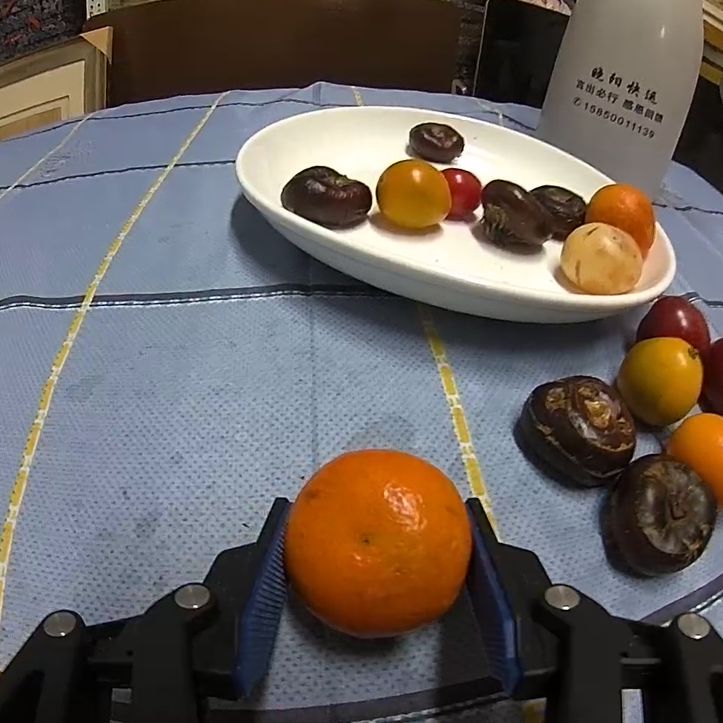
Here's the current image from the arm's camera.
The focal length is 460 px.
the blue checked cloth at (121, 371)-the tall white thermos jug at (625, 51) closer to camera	The blue checked cloth
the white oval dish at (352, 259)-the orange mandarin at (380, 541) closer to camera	The orange mandarin
